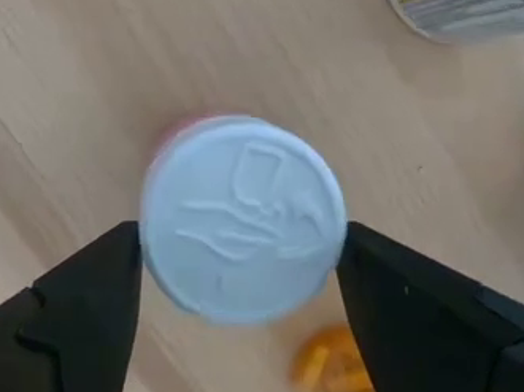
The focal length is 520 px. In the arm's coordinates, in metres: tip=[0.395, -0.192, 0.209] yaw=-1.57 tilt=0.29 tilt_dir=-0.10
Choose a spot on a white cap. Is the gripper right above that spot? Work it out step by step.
White cap: at (243, 221)
Going straight down, the gripper lands at: (244, 240)
Gap right in the image ≈ -0.002 m
Gap up in the image ≈ 0.007 m
Image right, in the arm's axes = (cos(yaw), sin(yaw)) = (cos(-1.57), sin(-1.57)) = (0.001, -1.000)
Image up, in the arm's axes = (-sin(yaw), cos(yaw)) = (1.000, 0.001)
Move = gap right · image right + gap up · image up = -0.002 · (0.001, -1.000) + 0.007 · (1.000, 0.001) = (0.007, 0.002) m
Target = tip + move = (0.395, -0.192) + (0.007, 0.002) = (0.402, -0.190) m
Length of the move = √(0.007² + 0.002²) = 0.007 m
Lined up (within 0.02 m)? 0.007 < 0.02, so yes
